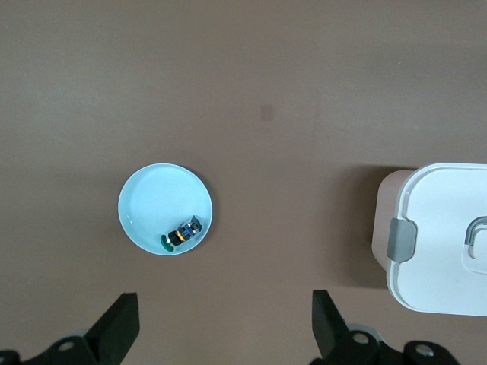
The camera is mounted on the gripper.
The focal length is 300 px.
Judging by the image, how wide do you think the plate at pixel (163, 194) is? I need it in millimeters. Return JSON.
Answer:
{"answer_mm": 183}
